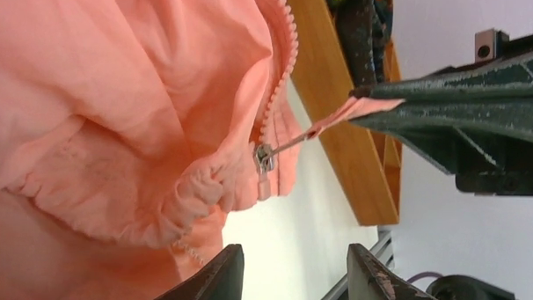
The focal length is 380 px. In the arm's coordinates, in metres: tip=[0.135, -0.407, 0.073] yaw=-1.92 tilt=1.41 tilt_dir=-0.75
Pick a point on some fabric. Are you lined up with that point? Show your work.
Fabric: at (104, 98)
Where the gripper would land, going straight down: (174, 261)
Offset right in the picture ≈ -0.073 m
Offset up in the picture ≈ 0.034 m
Picture right, in the arm's axes = (cos(yaw), sin(yaw)) = (cos(-1.92), sin(-1.92)) = (-0.342, -0.940)
Picture up, in the arm's axes = (-sin(yaw), cos(yaw)) = (0.940, -0.342)
Move = offset right · picture right + offset up · picture up = -0.073 · (-0.342, -0.940) + 0.034 · (0.940, -0.342) = (0.057, 0.057) m
Goal = tip + move = (0.135, -0.407) + (0.057, 0.057) = (0.192, -0.350) m
Length of the move = √(0.057² + 0.057²) = 0.081 m
Lined up (within 0.02 m)? 0.081 ≥ 0.02, so no
